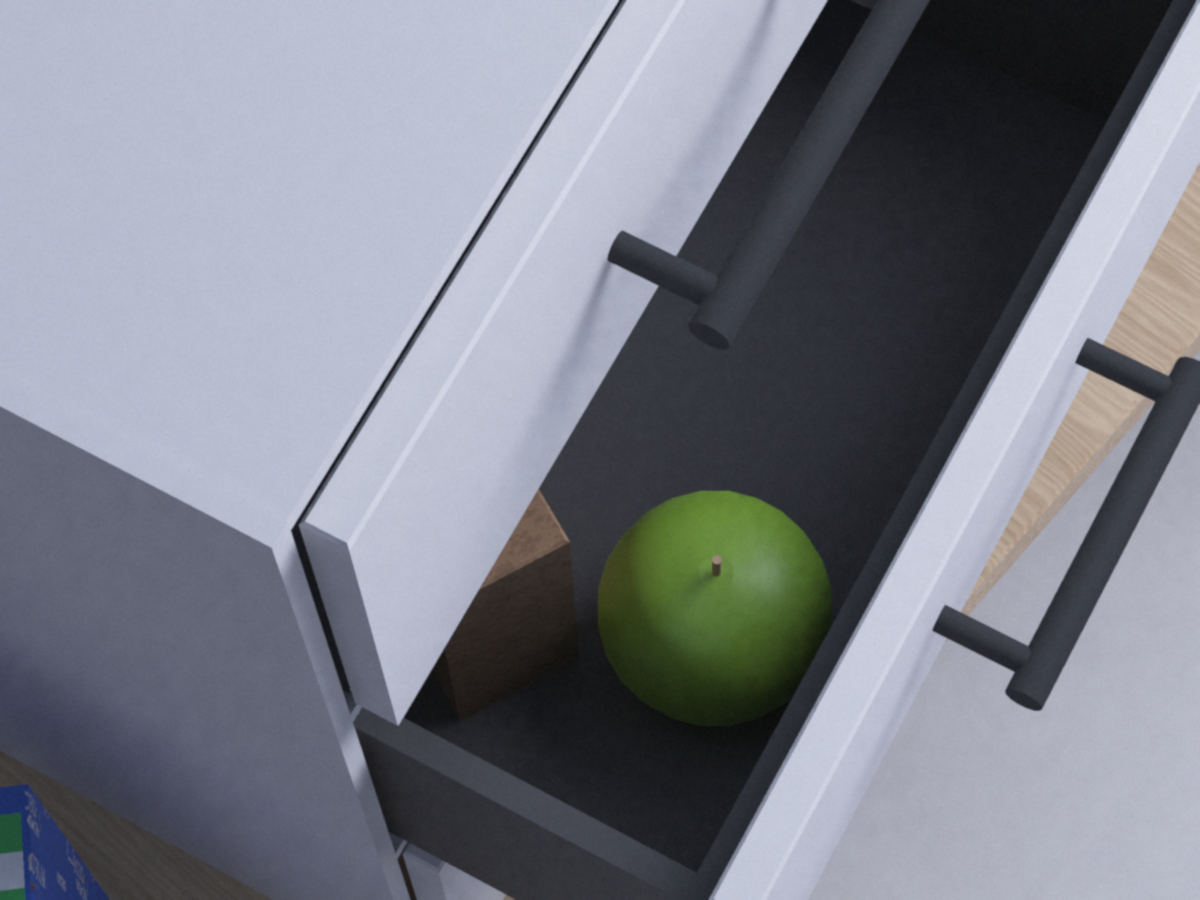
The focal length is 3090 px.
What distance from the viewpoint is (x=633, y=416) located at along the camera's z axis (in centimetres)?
91.9

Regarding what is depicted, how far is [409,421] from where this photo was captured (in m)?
0.638

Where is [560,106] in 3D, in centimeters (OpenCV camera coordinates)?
(-0.9, -7.4, 66.5)

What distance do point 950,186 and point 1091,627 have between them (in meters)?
1.007

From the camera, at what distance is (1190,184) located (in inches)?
43.51

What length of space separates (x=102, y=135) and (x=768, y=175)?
0.333m

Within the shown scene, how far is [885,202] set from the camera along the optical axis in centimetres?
94.4

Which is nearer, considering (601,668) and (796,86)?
(601,668)

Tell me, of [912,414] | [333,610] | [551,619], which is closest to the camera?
[333,610]

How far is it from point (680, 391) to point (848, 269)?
0.213 feet

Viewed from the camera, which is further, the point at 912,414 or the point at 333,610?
the point at 912,414

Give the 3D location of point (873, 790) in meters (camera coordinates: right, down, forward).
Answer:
(0.166, 0.207, 1.879)

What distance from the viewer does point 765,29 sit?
763 millimetres

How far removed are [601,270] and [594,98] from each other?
2.55 inches

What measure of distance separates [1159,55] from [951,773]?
1080mm

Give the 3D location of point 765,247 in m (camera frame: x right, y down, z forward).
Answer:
(0.038, -0.047, 0.715)

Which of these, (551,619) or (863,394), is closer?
(551,619)

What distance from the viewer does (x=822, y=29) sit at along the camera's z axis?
38.04 inches

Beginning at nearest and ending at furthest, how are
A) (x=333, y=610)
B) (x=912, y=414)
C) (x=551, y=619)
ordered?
(x=333, y=610)
(x=551, y=619)
(x=912, y=414)

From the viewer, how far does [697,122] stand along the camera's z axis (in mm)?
741

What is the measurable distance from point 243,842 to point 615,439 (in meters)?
0.171

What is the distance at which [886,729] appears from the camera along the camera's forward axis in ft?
2.763

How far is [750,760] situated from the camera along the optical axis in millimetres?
880
